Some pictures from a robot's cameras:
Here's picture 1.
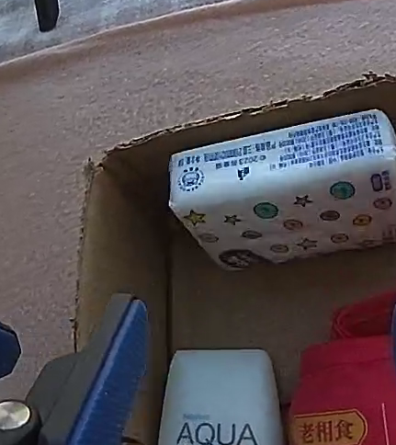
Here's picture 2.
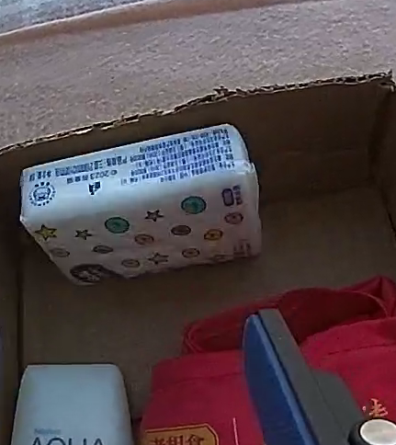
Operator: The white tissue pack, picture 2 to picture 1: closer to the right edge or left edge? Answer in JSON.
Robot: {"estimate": "right edge"}
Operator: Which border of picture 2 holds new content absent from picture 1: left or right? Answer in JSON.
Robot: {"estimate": "right"}
